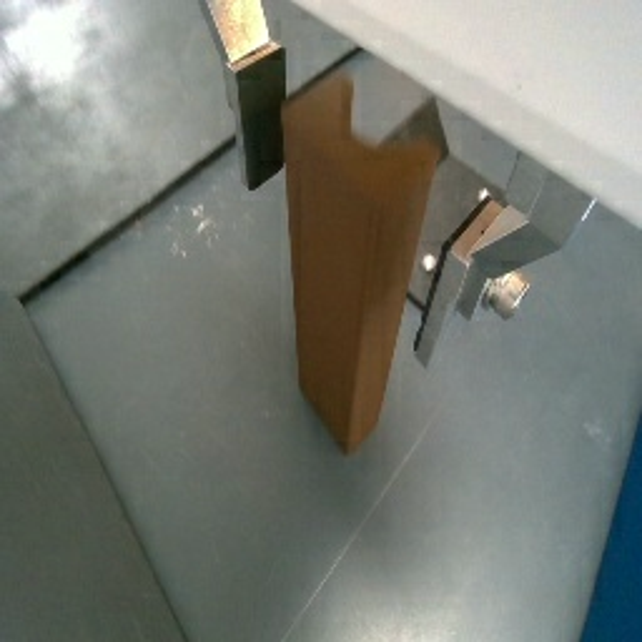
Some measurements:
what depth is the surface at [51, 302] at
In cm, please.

28.6 cm.

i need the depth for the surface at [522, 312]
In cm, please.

28.1 cm.

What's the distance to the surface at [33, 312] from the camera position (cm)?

28.2 cm.

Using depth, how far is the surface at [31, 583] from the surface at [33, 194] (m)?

0.209 m.

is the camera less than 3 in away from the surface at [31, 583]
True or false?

False.

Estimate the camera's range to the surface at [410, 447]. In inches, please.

9.4 in.

